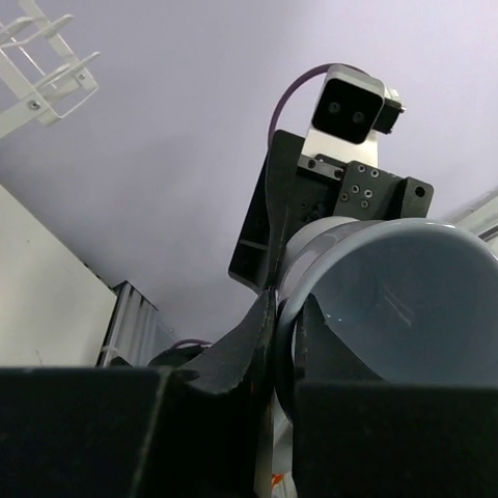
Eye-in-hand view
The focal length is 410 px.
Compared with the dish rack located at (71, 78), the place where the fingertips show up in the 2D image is lower.
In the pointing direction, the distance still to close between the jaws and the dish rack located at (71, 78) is 31.6 cm.
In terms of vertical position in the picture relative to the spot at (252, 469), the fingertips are further up.
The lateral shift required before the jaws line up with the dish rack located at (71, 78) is 24.0 cm to the left.
